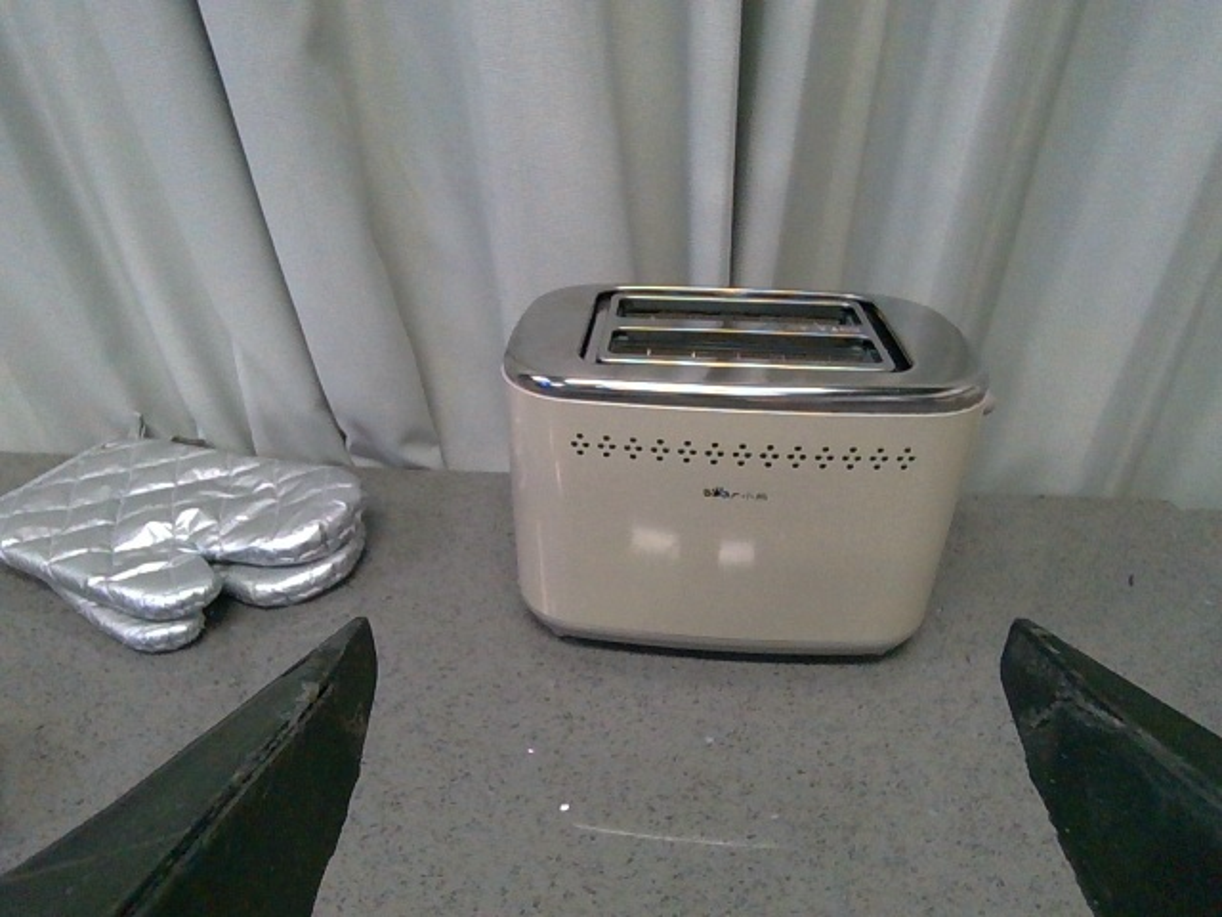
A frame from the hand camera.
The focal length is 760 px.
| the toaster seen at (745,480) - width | 23.3 centimetres |
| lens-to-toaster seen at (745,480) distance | 38.5 centimetres |
